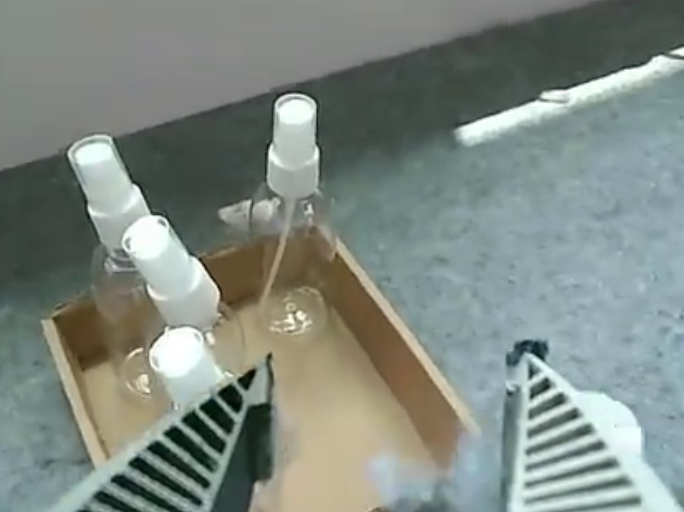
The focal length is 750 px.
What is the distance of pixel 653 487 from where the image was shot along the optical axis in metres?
0.095

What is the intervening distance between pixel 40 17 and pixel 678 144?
0.387 metres

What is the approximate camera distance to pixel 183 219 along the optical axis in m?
0.410

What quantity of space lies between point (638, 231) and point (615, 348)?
8.1cm

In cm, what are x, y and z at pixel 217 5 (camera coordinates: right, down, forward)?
(-8.1, -16.3, 48.7)

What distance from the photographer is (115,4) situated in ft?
1.462

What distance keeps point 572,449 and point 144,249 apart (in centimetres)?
17.6

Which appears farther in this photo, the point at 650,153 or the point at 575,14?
the point at 575,14

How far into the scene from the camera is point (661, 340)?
15.16 inches

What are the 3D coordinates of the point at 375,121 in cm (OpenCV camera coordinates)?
(2.0, -8.3, 46.7)

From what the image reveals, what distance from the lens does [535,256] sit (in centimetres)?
41.1

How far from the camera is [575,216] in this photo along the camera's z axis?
43.0 cm

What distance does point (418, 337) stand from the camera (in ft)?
1.229

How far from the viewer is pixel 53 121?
1.576 feet

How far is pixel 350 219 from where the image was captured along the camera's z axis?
41.8 centimetres

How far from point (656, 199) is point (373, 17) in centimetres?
25.0

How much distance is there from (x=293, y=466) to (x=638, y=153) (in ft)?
0.936

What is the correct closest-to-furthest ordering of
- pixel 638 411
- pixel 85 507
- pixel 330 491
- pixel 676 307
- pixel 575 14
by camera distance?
pixel 85 507, pixel 330 491, pixel 638 411, pixel 676 307, pixel 575 14

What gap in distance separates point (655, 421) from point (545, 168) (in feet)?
0.530

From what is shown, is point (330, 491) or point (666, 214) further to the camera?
point (666, 214)

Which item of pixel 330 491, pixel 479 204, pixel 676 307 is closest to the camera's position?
pixel 330 491

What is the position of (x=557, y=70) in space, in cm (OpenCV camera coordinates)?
(14.2, -12.2, 50.7)

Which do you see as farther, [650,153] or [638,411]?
[650,153]
